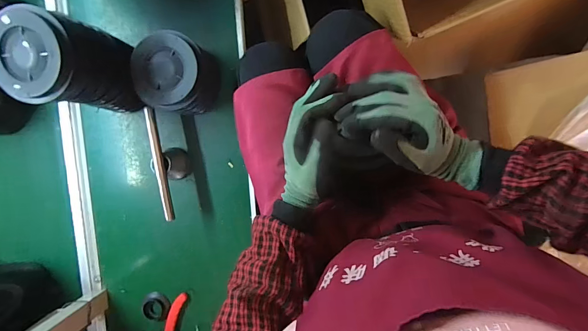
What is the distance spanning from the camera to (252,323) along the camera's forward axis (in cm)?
37.0

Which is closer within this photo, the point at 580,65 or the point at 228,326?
the point at 228,326

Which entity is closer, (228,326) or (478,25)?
(228,326)

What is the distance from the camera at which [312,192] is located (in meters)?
0.39

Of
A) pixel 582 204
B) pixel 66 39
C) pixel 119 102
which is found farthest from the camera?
pixel 119 102

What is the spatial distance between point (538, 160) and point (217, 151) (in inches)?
19.22

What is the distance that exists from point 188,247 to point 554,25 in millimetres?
853

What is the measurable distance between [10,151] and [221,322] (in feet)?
2.11

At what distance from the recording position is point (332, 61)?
480mm

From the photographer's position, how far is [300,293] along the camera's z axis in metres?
0.39

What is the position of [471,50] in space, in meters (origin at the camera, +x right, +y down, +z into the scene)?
(0.389, -0.251, 0.721)

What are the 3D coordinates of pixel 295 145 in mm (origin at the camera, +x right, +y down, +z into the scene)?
(2, -24, 392)

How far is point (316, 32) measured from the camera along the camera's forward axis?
1.680 ft

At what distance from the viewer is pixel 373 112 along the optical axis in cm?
36.3

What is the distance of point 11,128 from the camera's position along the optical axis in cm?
67.3

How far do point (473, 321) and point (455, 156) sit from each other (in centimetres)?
20.6

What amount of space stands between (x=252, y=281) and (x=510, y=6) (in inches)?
27.04

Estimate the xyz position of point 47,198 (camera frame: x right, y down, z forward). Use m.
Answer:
(-0.579, 0.077, 0.745)

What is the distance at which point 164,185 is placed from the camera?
1.849ft

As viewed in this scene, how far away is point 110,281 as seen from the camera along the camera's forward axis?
0.66m

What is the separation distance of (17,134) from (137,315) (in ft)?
1.53

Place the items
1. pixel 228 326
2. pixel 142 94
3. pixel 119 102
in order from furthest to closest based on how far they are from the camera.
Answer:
pixel 119 102
pixel 142 94
pixel 228 326

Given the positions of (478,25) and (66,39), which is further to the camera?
(478,25)
